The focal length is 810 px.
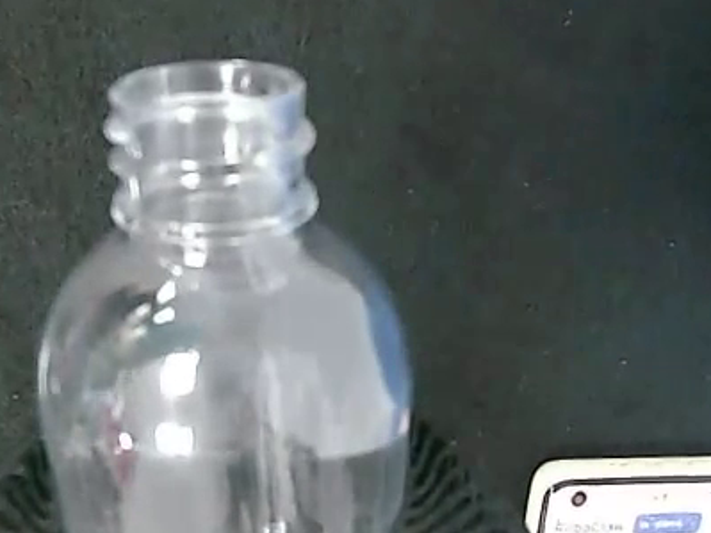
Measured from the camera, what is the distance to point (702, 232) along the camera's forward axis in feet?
0.808

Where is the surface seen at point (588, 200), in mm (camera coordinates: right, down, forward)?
(65, -18, 236)

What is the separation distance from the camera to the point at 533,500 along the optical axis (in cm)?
24.6

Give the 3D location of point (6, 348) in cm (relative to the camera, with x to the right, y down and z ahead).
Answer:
(-8.9, 2.1, 19.9)

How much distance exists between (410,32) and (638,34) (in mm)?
64

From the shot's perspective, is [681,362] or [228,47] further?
[681,362]

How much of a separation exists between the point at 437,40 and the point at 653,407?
12.8cm

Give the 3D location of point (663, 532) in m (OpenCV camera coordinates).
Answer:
(0.095, 0.083, 0.259)

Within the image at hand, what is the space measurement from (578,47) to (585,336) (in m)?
0.081

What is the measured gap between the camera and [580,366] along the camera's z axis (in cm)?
24.5

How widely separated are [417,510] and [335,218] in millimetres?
121

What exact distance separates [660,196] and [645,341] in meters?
0.042

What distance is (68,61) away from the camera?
191mm

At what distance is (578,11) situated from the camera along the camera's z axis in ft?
0.737

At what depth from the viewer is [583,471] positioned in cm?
24.8

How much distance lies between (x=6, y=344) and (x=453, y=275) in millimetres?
121

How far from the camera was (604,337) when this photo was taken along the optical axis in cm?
24.5

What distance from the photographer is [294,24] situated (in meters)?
0.205

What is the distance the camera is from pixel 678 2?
0.231 metres

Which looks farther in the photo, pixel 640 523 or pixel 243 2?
pixel 640 523
